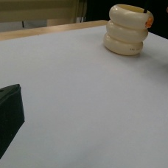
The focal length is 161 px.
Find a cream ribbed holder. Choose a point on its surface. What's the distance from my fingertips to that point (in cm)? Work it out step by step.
Where the fingertips would meet: at (98, 91), depth ≈ 11.2 cm
Cream ribbed holder: at (127, 29), depth ≈ 35.5 cm
Ahead = object depth - fingertip depth = 35.5 - 11.2 = 24.3 cm
Right of the fingertips ≈ 8.4 cm
Down from the fingertips ≈ -13.3 cm
Total distance = √(ahead² + right² + down²) = √(24.3² + 8.4² + (-13.3)²) = 28.9 cm
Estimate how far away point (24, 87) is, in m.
0.24
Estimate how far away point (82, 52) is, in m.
0.37
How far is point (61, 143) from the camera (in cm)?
18.2
